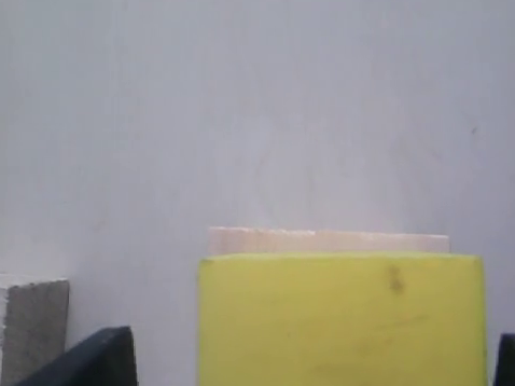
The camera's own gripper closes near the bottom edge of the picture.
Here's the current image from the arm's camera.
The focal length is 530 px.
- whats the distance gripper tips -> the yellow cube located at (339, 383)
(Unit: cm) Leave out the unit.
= 1.4
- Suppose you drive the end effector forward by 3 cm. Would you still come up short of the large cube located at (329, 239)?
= Yep.
